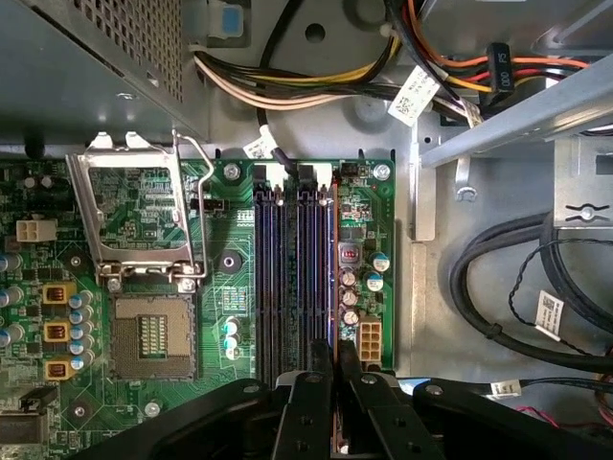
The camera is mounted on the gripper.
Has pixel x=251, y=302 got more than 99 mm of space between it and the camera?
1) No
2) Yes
2)
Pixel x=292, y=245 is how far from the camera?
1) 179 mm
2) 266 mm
1)
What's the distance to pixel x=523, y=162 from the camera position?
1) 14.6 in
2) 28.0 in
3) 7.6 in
3)
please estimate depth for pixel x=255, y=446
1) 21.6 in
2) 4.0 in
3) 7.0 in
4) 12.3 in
2)
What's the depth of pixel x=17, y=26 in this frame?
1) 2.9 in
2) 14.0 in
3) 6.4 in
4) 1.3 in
1)
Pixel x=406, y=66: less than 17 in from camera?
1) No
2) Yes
2)
